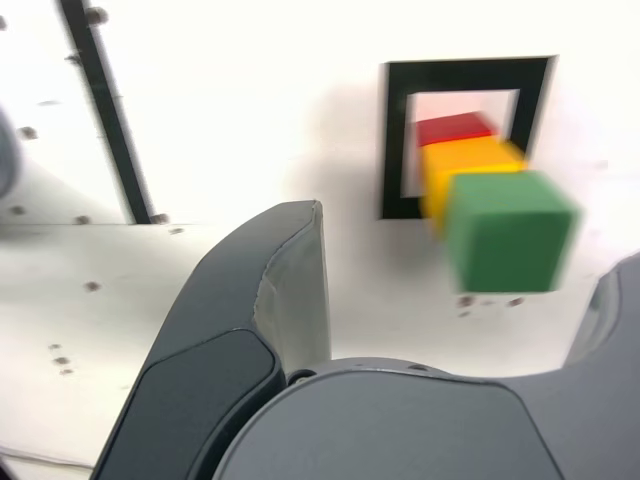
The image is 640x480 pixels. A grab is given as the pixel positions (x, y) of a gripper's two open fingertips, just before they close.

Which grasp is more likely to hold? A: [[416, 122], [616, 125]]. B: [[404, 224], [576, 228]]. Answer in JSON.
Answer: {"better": "B", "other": "misses"}

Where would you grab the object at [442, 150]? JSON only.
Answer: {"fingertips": [[414, 216], [573, 205]]}

